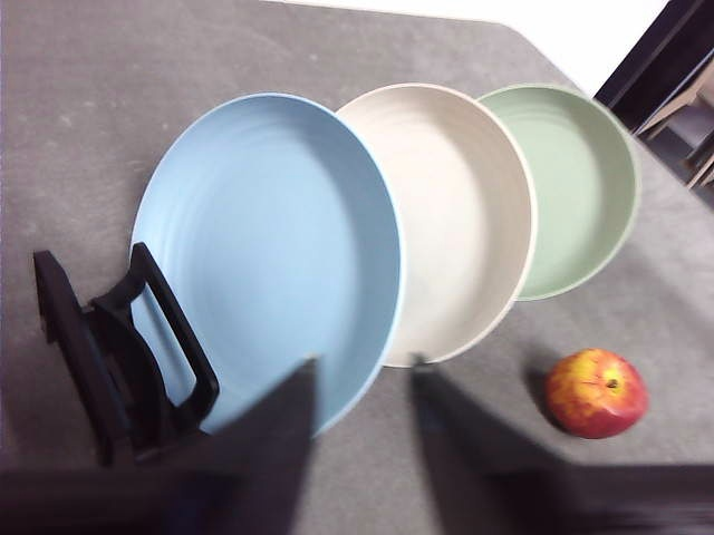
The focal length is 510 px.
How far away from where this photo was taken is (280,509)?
3.88 inches

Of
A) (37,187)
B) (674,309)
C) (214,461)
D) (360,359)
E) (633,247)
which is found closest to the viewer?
(214,461)

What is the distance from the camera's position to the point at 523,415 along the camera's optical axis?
0.431 meters

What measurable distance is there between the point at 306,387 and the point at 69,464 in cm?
24.8

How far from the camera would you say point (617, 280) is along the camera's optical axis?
23.91 inches

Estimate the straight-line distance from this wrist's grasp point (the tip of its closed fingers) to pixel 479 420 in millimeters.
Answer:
44

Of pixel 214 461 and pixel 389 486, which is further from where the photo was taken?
pixel 389 486

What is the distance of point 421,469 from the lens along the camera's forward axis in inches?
14.41

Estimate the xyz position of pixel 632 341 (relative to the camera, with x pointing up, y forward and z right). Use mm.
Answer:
(-79, 548, 287)

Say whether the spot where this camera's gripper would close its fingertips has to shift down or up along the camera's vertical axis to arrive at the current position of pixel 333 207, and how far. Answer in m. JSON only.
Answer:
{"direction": "up", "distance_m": 0.062}

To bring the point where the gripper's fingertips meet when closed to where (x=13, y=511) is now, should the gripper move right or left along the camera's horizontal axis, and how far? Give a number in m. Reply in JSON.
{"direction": "left", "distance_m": 0.036}

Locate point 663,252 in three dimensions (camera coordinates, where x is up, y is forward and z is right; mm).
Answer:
(21, 691, 404)

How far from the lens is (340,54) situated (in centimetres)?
68.5

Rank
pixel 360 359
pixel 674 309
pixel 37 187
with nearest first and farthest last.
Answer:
pixel 360 359
pixel 37 187
pixel 674 309

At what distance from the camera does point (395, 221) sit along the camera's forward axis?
0.831 feet

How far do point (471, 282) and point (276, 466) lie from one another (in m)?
0.268

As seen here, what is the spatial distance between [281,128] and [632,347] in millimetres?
445

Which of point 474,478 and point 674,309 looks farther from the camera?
point 674,309

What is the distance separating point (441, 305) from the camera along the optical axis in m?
0.357

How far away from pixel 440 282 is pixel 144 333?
0.202 metres

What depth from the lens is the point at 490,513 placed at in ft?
0.257

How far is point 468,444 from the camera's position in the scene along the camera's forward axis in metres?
0.086

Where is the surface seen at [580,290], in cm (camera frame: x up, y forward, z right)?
(-2.5, 56.8, 24.1)

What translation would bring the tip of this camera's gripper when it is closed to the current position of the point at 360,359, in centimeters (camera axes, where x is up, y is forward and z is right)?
(-2.0, 12.4, -0.2)

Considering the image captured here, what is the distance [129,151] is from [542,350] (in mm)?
420

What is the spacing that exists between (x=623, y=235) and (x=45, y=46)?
55.3cm
